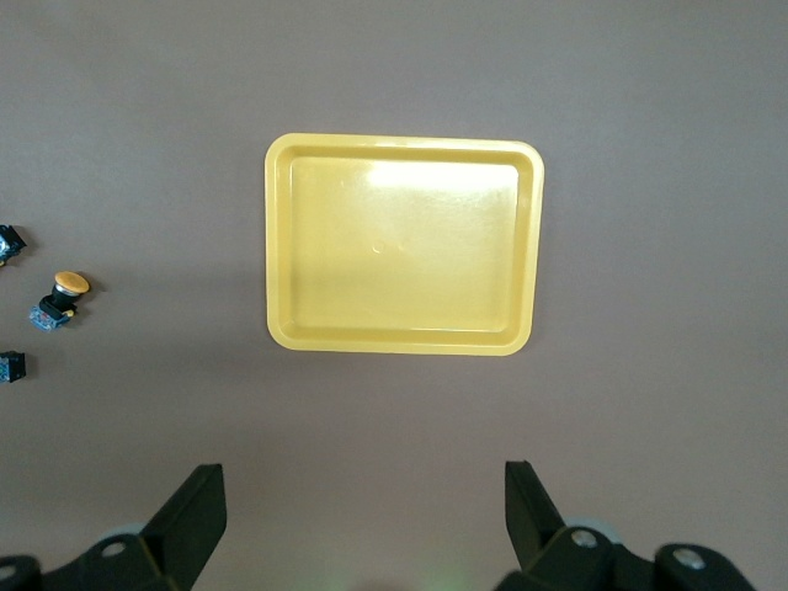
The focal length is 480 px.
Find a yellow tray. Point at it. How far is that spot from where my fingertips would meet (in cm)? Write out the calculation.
Where the fingertips would meet: at (365, 470), depth: about 16.4 cm
Yellow tray: at (403, 239), depth: about 60.8 cm
Ahead = object depth - fingertip depth = 60.8 - 16.4 = 44.4 cm
Right of the fingertips: about 1.9 cm
Down from the fingertips: about -13.4 cm
Straight-line distance = sqrt(ahead^2 + right^2 + down^2) = sqrt(44.4^2 + 1.9^2 + (-13.4)^2) = 46.4 cm
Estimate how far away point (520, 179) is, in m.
0.591
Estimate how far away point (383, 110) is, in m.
0.579
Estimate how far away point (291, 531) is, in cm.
68.0
